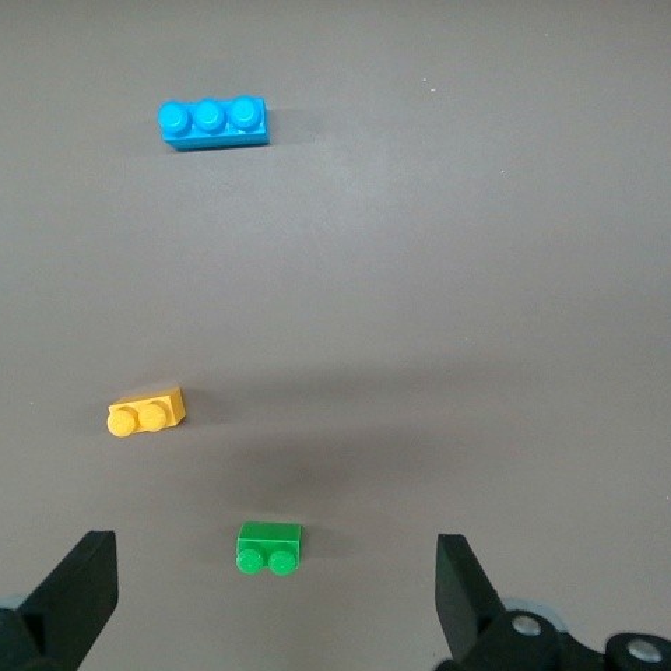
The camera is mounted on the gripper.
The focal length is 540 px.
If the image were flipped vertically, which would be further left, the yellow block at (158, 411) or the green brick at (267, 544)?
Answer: the yellow block
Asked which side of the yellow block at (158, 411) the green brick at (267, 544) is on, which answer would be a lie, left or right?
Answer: left
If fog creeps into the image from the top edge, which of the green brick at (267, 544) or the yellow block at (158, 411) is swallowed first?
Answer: the yellow block
